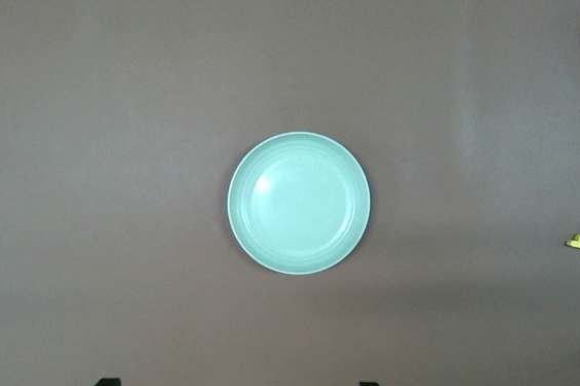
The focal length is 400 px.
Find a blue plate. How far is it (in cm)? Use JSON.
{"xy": [298, 190], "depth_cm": 57.9}
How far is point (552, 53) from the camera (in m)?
0.54
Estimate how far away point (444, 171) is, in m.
0.57
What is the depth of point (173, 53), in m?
0.57
